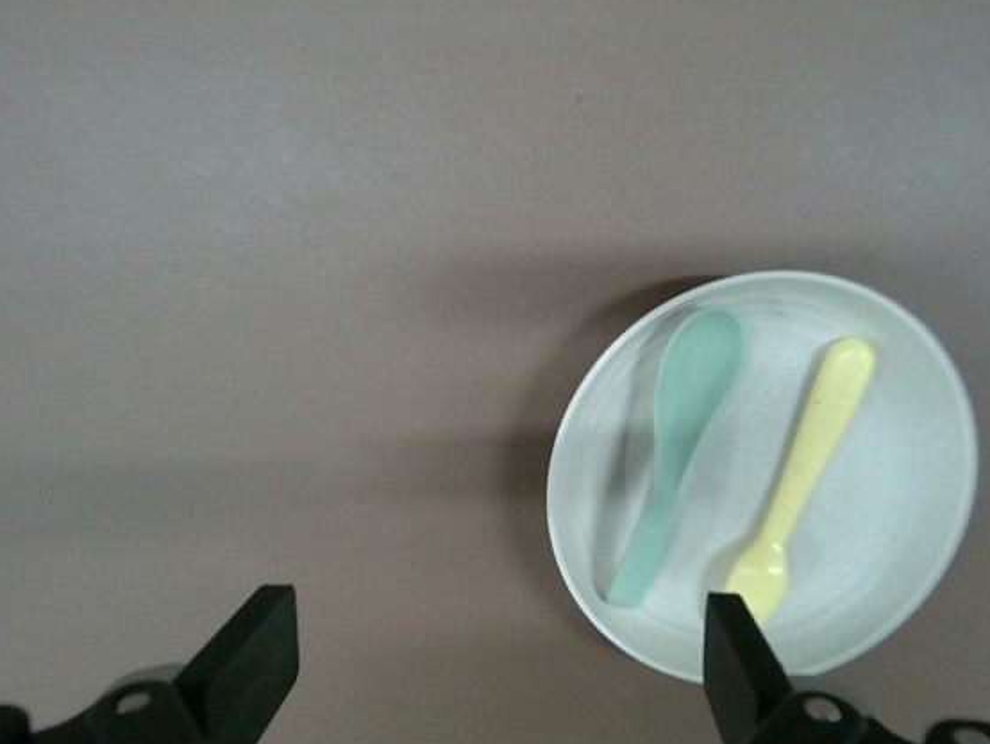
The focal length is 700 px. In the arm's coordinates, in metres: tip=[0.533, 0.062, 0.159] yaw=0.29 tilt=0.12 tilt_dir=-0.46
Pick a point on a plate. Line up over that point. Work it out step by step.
Plate: pixel (897, 471)
Where the gripper would land: (492, 445)
Offset right in the picture ≈ 0.197 m
Offset up in the picture ≈ -0.020 m
Picture right, in the arm's axes = (cos(yaw), sin(yaw)) = (cos(0.29), sin(0.29)) = (0.958, 0.286)
Picture up, in the arm's axes = (-sin(yaw), cos(yaw)) = (-0.286, 0.958)
Move = offset right × picture right + offset up × picture up = 0.197 × (0.958, 0.286) + (-0.020) × (-0.286, 0.958) = (0.194, 0.037) m
Target = tip + move = (0.533, 0.062) + (0.194, 0.037) = (0.727, 0.099) m
Length of the move = √(0.194² + 0.037²) = 0.197 m
Lined up already (within 0.02 m)? 0.197 ≥ 0.02, so no
